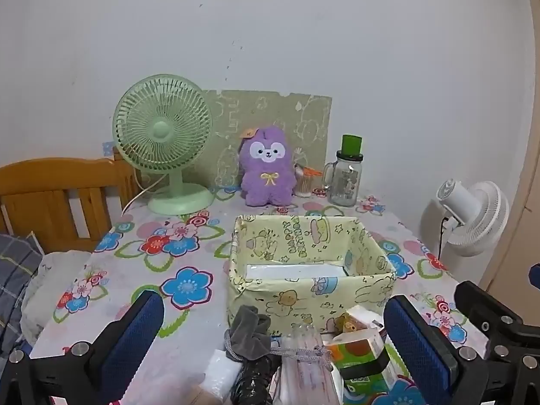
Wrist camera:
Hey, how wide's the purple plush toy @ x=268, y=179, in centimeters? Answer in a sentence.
For the purple plush toy @ x=268, y=179, the width is 13.0 centimeters.
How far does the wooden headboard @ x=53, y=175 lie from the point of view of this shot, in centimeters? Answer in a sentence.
The range from the camera to the wooden headboard @ x=53, y=175 is 64.4 centimeters.
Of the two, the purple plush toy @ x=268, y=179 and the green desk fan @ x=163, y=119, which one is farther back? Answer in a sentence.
Of the two, the purple plush toy @ x=268, y=179 and the green desk fan @ x=163, y=119, the farther is the purple plush toy.
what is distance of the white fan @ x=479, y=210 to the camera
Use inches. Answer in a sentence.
From the lens, the white fan @ x=479, y=210 is about 27.4 inches away.
